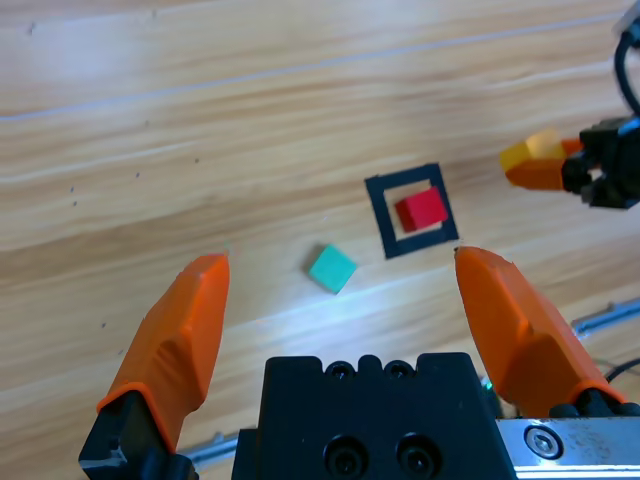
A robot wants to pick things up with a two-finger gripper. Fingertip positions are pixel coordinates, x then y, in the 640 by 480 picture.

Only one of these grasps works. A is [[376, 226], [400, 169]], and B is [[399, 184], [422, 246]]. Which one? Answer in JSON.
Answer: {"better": "B", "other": "slips"}

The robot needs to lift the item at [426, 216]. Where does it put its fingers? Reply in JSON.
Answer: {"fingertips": [[382, 208], [445, 228]]}

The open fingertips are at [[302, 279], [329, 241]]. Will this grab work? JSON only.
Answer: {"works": true}

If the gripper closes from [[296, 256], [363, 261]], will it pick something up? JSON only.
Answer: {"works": true}

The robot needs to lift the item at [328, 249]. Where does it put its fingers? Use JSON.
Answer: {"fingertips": [[307, 253], [349, 286]]}

